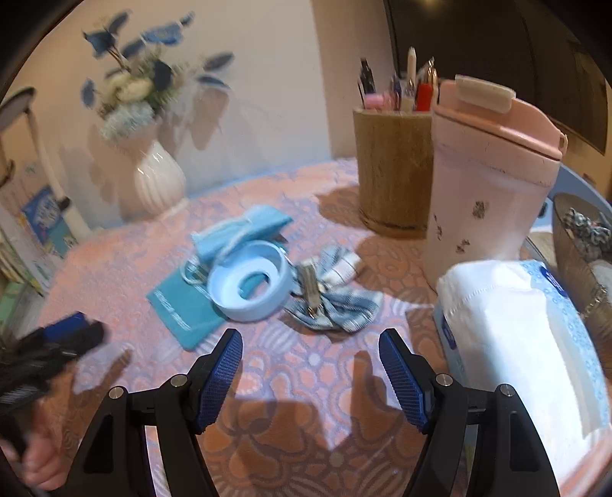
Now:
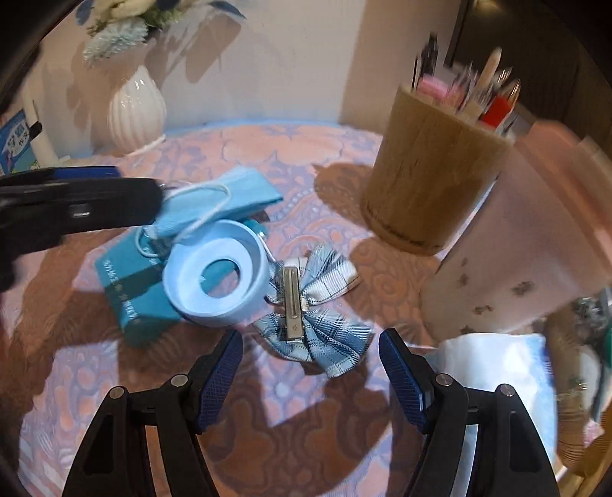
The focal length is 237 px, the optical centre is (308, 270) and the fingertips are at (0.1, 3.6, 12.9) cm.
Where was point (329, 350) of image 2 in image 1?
[346, 315]
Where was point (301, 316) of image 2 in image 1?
[320, 295]
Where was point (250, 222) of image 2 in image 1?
[271, 243]
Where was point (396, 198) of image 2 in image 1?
[379, 196]
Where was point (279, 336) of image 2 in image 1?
[304, 314]
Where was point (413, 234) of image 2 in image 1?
[403, 221]
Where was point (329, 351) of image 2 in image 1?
[345, 316]
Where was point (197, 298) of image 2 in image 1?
[237, 303]
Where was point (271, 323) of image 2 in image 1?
[297, 306]
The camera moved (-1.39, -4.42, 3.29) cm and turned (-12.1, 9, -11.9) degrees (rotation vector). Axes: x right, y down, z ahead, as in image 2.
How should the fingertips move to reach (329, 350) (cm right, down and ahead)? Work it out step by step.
Same point in image 1: (346, 315)
Lens distortion: small
Corrected for the turn = (346, 315) rotated by (12.1, -9, 11.9) degrees = (304, 267)
Shift in y = 267 - 350 = -83 px
Pixels from centre = 267 - 270 = -3 px
Depth = (focal length * move down - pixels from centre * move ahead) / shift = (237 * (-4.42) - (-3) * 3.29) / (-83) = (-1047.54 - (-9.87)) / (-83) = -1037.67 / (-83) = 12.5 cm
Right of the camera: about 1.2 cm
Down from the camera: about 4.4 cm
From the fingertips = (right, down, depth) - fingertips = (1.2, 4.4, 12.5) - (0.1, 3.6, 12.9) = (1.1, 0.8, -0.4) cm
Between the fingers? yes
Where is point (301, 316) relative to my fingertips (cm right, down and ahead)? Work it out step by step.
Same point in image 1: (320, 295)
Lens distortion: small
Corrected for the turn = (320, 295) rotated by (12.1, -9, 11.9) degrees = (283, 243)
Shift in y = 243 - 316 = -73 px
Pixels from centre = 243 - 270 = -27 px
Depth = (focal length * move down - pixels from centre * move ahead) / shift = (237 * (-4.42) - (-27) * 3.29) / (-73) = (-1047.54 - (-88.83)) / (-73) = -958.71 / (-73) = 13.1 cm
Right of the camera = (x - centre x) * depth / focal length = (301 - 308) * 13.1 / 237 = -0.4 cm
Down from the camera = (y - centre y) * depth / focal length = (316 - 270) * 13.1 / 237 = 2.5 cm
From the fingertips = (right, down, depth) - fingertips = (-0.4, 2.5, 13.1) - (0.1, 3.6, 12.9) = (-0.5, -1.1, 0.2) cm
Between the fingers? maybe
